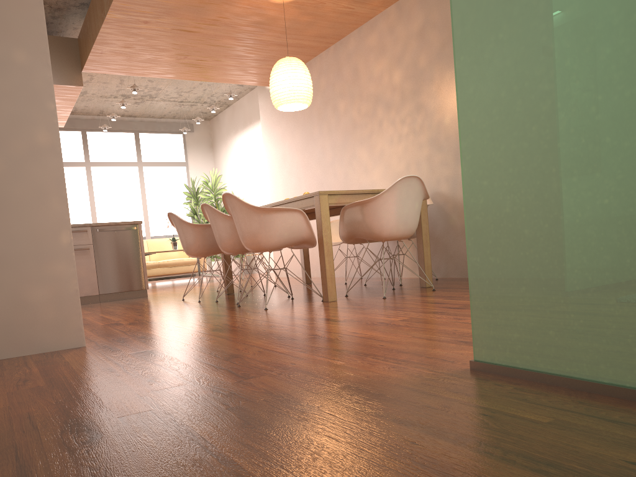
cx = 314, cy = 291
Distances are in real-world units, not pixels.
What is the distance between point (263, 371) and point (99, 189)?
33.6 feet

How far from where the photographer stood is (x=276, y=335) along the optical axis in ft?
8.74

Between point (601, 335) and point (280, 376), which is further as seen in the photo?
point (280, 376)

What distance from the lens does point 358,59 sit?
6.16 metres

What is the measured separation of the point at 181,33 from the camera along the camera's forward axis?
582 cm

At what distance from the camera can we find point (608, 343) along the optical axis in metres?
1.28

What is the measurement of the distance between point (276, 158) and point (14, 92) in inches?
221

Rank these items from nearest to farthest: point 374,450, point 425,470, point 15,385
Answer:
point 425,470 → point 374,450 → point 15,385

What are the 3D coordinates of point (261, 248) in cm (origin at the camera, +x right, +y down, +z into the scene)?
(-38, -32, 400)

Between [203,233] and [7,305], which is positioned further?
[203,233]

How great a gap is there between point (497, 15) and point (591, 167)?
50 cm

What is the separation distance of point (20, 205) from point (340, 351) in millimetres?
1778

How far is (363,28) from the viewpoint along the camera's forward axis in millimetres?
6024

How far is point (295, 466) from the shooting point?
3.40 ft

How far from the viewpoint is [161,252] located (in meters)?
8.48

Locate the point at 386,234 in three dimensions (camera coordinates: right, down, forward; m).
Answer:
(0.53, -0.42, 4.02)

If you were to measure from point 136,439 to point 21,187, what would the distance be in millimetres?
1954

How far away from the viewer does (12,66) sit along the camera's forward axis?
105 inches

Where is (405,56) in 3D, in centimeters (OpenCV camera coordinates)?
(92, -236, 551)

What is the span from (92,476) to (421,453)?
0.64 metres

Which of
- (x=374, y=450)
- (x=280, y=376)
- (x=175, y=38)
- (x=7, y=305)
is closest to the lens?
(x=374, y=450)

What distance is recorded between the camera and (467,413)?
4.13 feet
